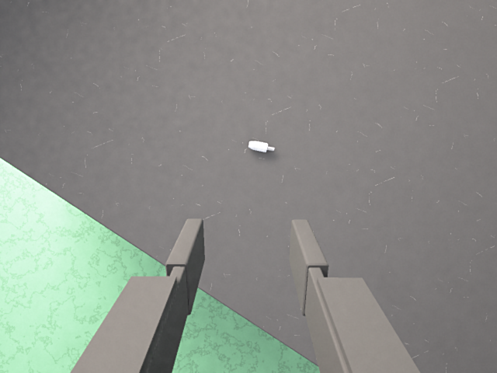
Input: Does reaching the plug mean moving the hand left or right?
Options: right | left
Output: right
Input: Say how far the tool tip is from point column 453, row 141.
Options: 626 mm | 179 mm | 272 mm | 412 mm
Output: 412 mm
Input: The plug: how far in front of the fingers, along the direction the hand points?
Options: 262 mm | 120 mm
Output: 262 mm
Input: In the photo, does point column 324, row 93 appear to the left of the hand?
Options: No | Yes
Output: No
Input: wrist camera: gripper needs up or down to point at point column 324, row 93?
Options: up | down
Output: up
